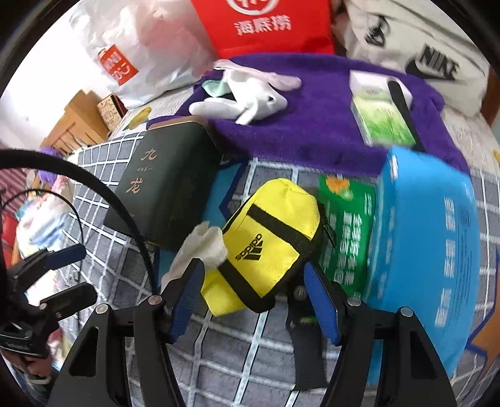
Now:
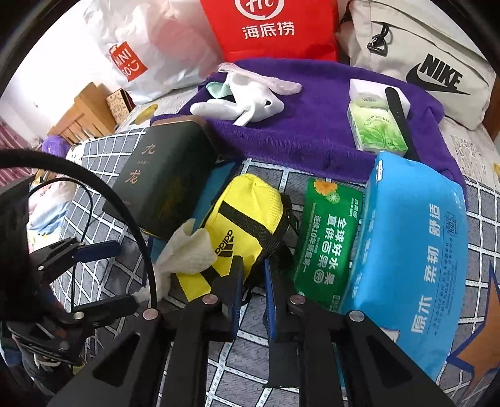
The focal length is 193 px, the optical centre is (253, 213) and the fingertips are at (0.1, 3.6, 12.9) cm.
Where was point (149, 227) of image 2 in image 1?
[157, 237]
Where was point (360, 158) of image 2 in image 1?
[370, 153]
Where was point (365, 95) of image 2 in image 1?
[368, 88]
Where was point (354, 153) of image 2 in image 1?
[364, 148]
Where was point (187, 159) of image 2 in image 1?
[192, 162]
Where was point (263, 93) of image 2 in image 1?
[264, 89]
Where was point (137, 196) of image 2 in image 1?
[141, 206]
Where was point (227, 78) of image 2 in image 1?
[224, 75]
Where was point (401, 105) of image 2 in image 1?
[403, 97]
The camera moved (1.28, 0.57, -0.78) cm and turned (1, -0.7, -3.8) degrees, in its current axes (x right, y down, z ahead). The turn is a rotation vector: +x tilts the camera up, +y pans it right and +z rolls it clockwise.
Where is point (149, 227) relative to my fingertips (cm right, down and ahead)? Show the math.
Same point in image 1: (157, 237)
Lens distortion: too large to triangulate
Depth ≈ 14.1 cm
Right of the camera ≈ -8.6 cm
Down from the camera ≈ 1.2 cm
Offset = (right, down, depth) − fingertips = (-8.6, 1.2, 14.1) − (0.1, 3.6, 12.9) = (-8.7, -2.4, 1.2) cm
Between the fingers? no
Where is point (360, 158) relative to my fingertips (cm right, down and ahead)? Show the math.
Same point in image 1: (370, 153)
Lens distortion: too large to triangulate
Depth ≈ 13.9 cm
Right of the camera ≈ 8.9 cm
Down from the camera ≈ -4.6 cm
Offset = (right, down, depth) − fingertips = (8.9, -4.6, 13.9) − (0.1, 3.6, 12.9) = (8.8, -8.2, 1.0) cm
Between the fingers? no
